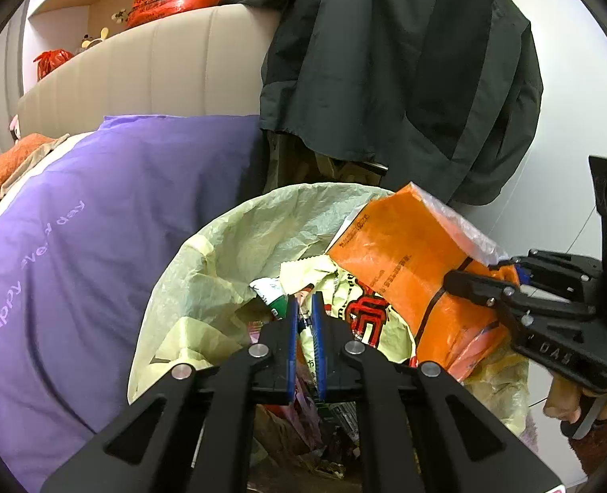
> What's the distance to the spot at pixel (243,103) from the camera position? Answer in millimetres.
537 mm
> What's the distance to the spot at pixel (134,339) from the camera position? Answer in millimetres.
142 mm
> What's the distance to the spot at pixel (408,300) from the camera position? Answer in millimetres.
141 mm
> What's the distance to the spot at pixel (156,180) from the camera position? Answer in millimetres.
276 mm
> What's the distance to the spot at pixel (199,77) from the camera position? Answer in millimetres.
488 mm
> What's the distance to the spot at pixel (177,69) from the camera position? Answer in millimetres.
467 mm
